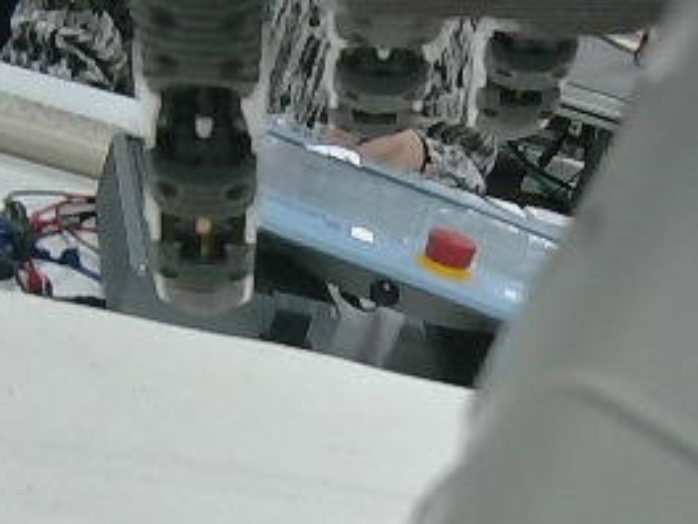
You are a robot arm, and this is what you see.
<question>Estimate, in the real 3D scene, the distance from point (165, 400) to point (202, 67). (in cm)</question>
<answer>30.0 cm</answer>
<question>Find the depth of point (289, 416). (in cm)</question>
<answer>48.2 cm</answer>
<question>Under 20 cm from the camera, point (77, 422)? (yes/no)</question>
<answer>no</answer>
